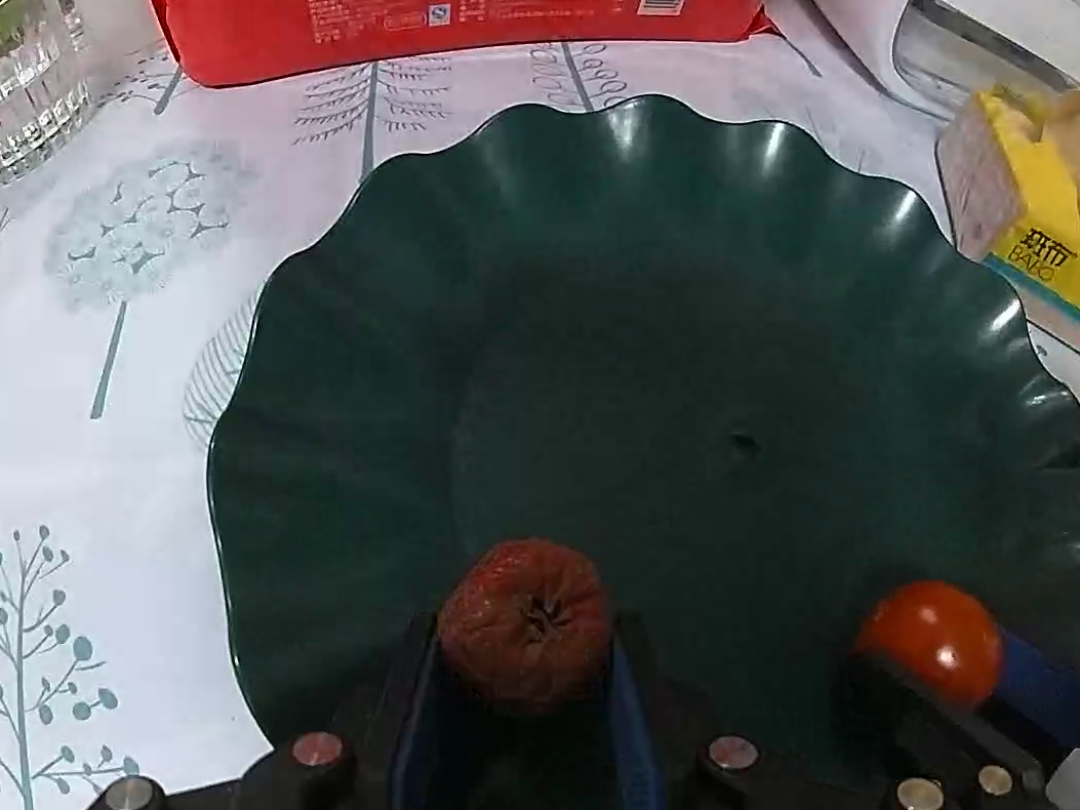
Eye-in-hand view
**Between the wrinkled brown fruit and the dark green scalloped plate, what's closest to the camera?
[a] the wrinkled brown fruit
[b] the dark green scalloped plate**
a

**Estimate how far the dark green scalloped plate at [652, 314] lies from the tree-patterned worktop at [6, 355] in the physical scene.
[a] 414 mm
[b] 108 mm
[c] 211 mm**
c

**need width of the wrinkled brown fruit**
31 mm

